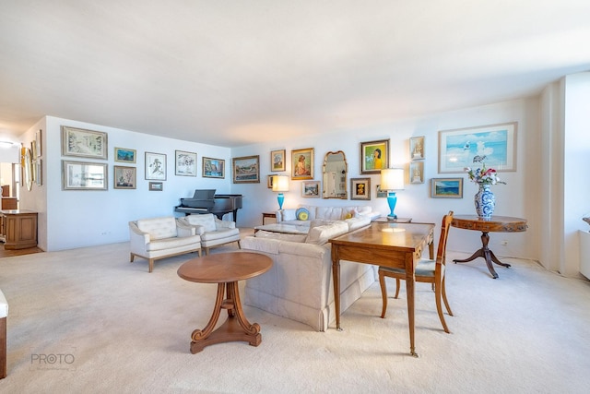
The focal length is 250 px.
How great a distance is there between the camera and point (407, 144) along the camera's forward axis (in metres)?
5.11

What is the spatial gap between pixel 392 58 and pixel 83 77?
153 inches

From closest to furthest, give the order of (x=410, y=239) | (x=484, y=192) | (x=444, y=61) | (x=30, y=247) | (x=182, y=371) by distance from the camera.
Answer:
(x=182, y=371) < (x=410, y=239) < (x=444, y=61) < (x=484, y=192) < (x=30, y=247)

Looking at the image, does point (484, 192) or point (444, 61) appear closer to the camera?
point (444, 61)

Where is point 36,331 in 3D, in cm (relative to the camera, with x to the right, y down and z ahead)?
(-220, 114, 209)

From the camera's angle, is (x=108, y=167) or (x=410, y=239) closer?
(x=410, y=239)

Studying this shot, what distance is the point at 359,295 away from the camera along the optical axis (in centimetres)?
277

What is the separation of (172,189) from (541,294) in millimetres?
7596

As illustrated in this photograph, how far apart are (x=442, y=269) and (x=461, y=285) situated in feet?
3.95

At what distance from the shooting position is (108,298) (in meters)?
2.74

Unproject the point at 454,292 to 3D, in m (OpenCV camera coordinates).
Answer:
(1.83, 1.10, 2.84)

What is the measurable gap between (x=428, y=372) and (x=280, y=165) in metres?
5.86

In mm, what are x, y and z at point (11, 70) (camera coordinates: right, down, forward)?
(-3430, -1528, 2984)

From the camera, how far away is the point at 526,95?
3.98m

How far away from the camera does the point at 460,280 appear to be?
3217mm

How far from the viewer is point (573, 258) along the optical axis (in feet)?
10.8

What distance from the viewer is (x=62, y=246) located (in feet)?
16.5

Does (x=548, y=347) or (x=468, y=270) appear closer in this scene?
(x=548, y=347)

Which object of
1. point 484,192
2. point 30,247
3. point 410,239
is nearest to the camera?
point 410,239

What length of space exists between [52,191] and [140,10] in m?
4.84

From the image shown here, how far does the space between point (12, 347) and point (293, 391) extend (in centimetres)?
218

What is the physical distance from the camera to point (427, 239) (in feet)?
7.95

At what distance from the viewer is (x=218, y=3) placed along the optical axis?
6.38ft
